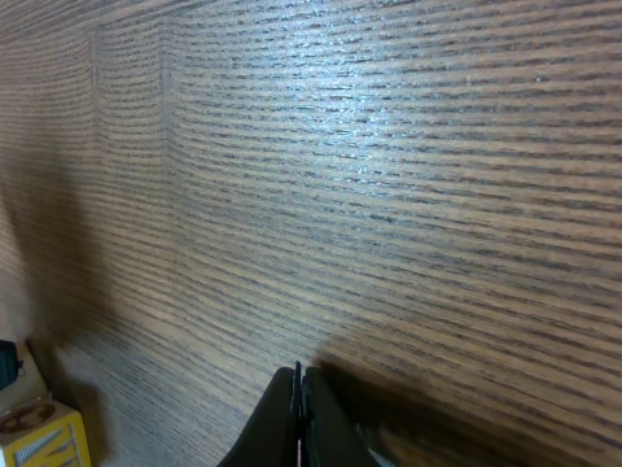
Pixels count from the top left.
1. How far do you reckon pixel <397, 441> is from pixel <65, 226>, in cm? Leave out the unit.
13.6
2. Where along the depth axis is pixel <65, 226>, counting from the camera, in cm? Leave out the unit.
15.4
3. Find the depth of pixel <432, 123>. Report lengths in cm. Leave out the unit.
7.1
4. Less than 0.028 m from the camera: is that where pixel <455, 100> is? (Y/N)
N
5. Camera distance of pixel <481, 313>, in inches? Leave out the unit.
2.8
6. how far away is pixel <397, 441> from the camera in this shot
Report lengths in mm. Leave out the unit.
87
